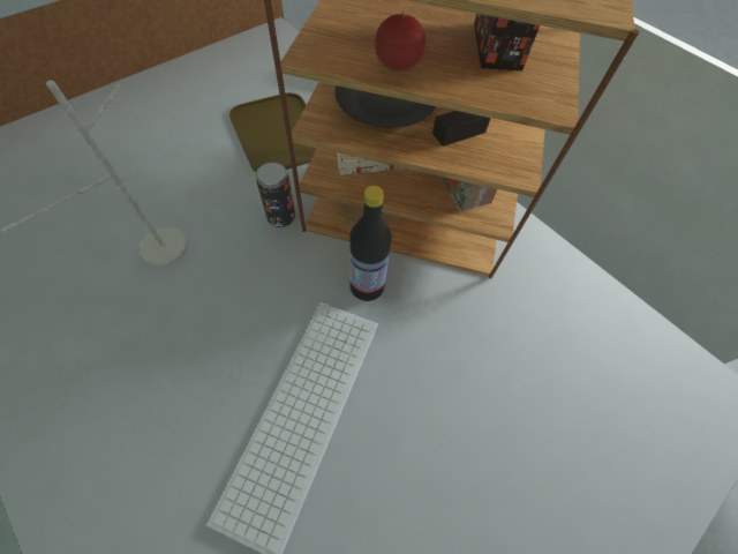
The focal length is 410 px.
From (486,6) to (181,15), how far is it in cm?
110.1

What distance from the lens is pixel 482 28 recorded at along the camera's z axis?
0.635 meters

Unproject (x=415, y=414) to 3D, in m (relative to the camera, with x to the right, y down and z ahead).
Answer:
(0.087, 0.258, 0.772)

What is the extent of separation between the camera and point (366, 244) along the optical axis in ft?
2.346

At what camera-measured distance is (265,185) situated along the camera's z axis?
84.9 cm

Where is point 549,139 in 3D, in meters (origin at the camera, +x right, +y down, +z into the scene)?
(0.550, -0.420, 1.258)

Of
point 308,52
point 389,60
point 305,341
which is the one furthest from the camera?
point 305,341

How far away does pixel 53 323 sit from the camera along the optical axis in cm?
83.3

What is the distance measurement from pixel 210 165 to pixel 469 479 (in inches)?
36.72

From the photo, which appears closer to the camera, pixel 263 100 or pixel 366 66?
pixel 366 66

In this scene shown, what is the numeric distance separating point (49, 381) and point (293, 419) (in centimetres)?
47.0

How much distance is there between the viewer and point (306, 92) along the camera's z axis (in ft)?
4.013

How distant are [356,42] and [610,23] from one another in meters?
0.359

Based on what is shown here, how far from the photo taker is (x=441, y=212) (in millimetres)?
830

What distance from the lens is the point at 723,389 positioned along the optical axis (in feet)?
2.691

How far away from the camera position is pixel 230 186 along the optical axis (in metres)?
1.031

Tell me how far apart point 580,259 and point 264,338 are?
736mm

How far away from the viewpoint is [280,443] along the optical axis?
0.721 metres

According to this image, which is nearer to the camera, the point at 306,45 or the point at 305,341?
the point at 306,45

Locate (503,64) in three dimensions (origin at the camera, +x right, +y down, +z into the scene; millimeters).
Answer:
(204, -322, 625)

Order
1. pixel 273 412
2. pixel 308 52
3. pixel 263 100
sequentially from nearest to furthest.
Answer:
pixel 308 52 → pixel 273 412 → pixel 263 100

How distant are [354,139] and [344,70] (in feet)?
0.441
